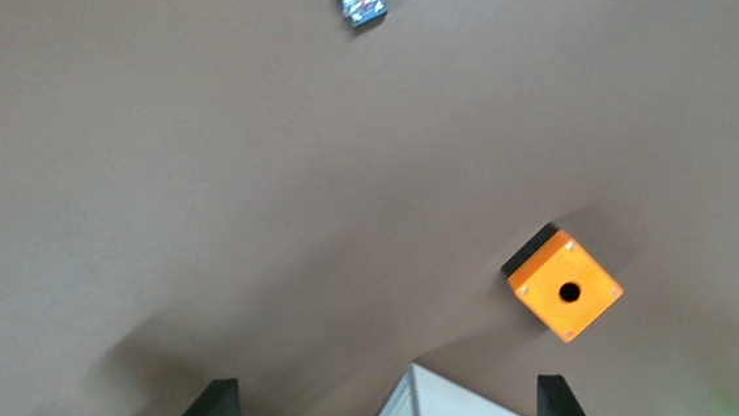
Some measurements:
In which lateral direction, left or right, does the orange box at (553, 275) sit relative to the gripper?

Right

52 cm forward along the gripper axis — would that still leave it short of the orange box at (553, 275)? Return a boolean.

False

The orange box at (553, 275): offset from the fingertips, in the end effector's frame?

13.5 cm right, 4.2 cm down, 29.8 cm forward

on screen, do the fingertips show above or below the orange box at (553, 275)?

Below

